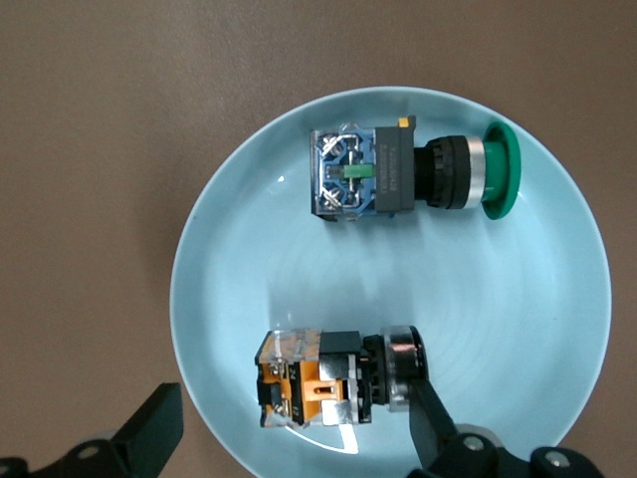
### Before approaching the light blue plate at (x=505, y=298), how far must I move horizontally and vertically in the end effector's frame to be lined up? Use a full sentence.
It's 0.095 metres to the right and 0.036 metres up in the gripper's frame.

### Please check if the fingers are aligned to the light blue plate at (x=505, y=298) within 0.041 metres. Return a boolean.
False

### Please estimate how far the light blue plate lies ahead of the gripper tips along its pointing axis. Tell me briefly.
About 0.016 metres along the axis.

